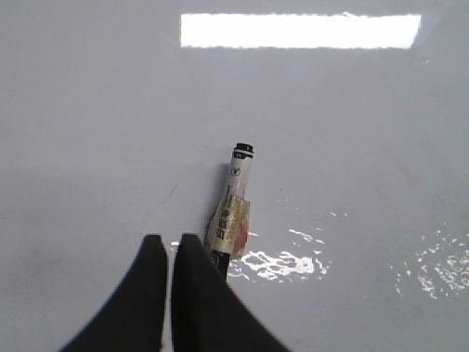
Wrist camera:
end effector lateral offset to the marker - 4.1 cm to the right
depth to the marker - 32.3 cm
